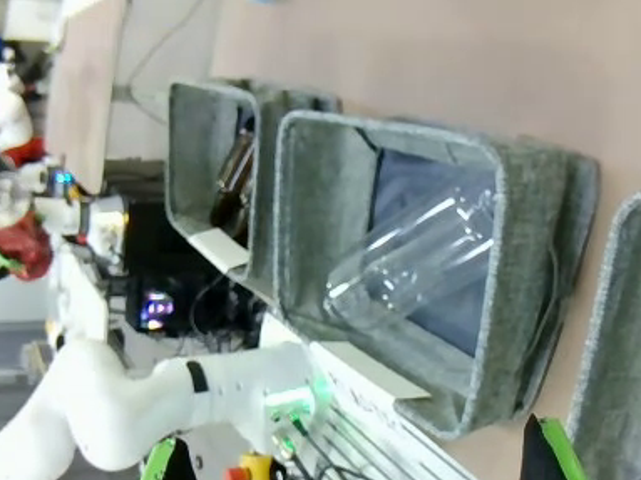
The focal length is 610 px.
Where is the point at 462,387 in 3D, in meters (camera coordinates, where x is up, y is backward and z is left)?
(-0.126, -0.507, -0.123)

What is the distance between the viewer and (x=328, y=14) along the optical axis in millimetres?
726

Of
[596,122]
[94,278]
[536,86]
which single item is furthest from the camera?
[94,278]

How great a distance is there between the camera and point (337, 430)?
904 mm

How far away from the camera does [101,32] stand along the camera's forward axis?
189.3 centimetres

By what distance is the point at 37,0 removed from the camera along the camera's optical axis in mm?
4826

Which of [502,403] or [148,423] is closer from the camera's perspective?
[502,403]

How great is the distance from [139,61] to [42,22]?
351.5 centimetres

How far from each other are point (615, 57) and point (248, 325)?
254.5 centimetres

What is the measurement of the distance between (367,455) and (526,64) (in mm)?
605

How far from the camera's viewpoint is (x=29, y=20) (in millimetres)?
4833

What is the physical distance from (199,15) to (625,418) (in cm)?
229.2

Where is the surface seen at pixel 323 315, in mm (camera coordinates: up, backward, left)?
(-80, -647, -3)

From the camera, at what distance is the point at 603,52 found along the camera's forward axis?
41.5cm

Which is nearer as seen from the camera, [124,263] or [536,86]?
[536,86]

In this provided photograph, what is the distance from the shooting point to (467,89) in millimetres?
534

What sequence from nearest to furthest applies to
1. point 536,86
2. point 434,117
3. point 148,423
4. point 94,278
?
point 536,86, point 434,117, point 148,423, point 94,278

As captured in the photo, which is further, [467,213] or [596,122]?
[467,213]

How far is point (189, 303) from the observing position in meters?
2.56

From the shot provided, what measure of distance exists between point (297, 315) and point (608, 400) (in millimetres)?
351

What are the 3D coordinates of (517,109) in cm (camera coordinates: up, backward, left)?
(11.1, -48.6, -16.3)

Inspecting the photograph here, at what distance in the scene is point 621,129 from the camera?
404mm

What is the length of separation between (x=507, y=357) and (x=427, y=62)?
0.30 m
